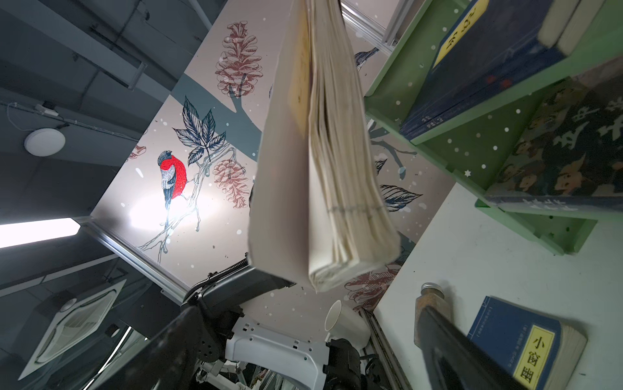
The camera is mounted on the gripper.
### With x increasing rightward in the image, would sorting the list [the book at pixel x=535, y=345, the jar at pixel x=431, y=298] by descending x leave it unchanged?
Yes.

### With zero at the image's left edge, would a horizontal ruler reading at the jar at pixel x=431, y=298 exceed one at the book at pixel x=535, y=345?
No.

